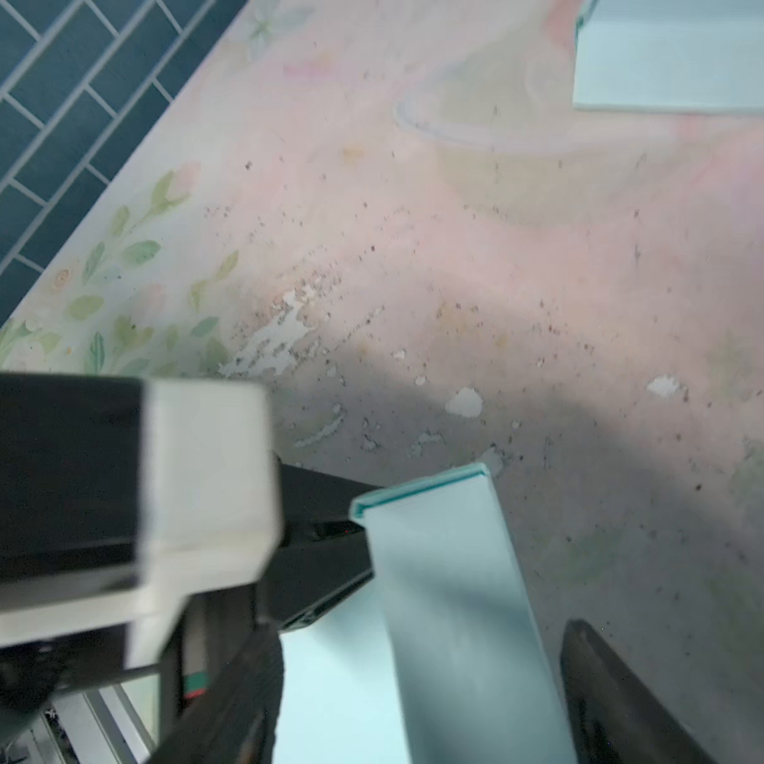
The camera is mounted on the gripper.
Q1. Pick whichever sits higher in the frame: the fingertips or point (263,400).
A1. Point (263,400).

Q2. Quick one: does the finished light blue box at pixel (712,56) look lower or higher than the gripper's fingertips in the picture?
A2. Higher.

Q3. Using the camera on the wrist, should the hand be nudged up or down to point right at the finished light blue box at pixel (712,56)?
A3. Up.

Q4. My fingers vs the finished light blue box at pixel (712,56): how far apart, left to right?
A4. 16.6 cm to the right.

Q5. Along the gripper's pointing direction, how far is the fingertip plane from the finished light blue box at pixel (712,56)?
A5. 22.7 cm.

